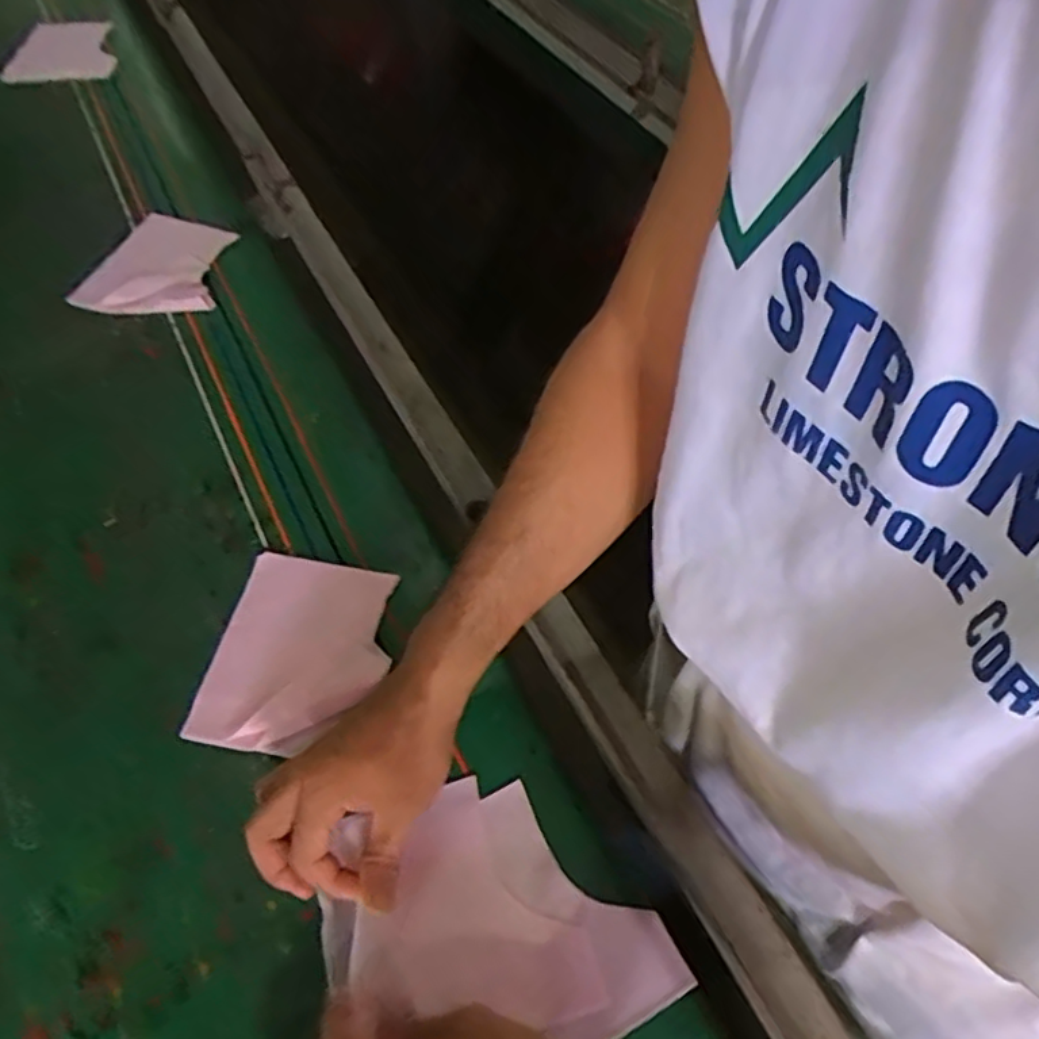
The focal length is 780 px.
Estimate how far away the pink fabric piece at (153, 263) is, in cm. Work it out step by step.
Edge pixels: (66, 301), (214, 302)
Physical size ≈ 15.6 cm
Size in the image = √((214 − 66)² + (302 − 301)²) = 148 px
Distance = focal length × physical size / size in the image = 780 × 15.6 / 148 = 82.2 cm
